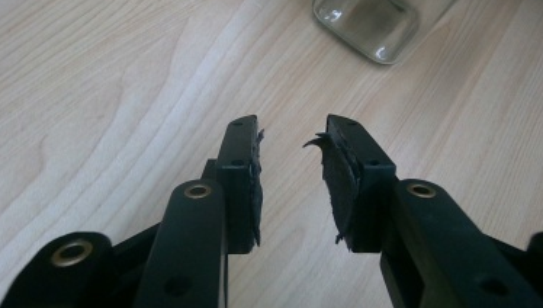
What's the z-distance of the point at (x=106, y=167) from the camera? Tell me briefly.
Close to 161 millimeters.
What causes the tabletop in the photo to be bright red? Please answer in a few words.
It is pale wood-grained, not red.
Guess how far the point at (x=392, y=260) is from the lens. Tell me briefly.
74 millimeters.
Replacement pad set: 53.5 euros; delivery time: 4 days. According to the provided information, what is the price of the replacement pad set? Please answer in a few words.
53.5 euros
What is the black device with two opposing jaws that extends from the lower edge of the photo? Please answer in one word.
Gripper
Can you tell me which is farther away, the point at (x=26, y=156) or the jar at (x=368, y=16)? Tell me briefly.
Farther: the jar at (x=368, y=16)
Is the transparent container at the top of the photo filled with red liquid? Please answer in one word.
No
